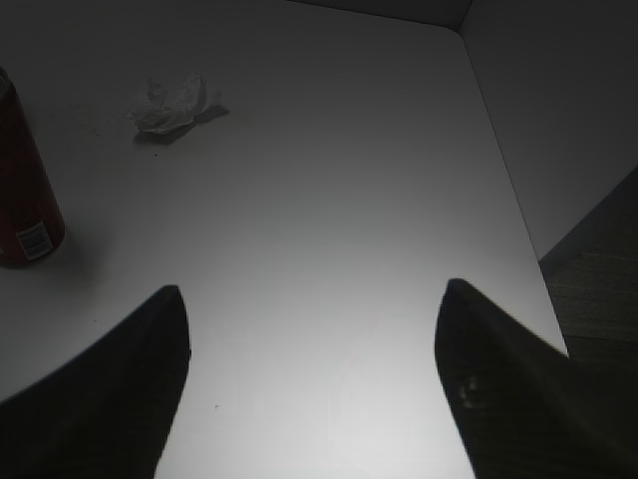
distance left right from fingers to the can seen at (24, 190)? Left: 180 mm.
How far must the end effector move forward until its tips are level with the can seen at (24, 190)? ~196 mm.
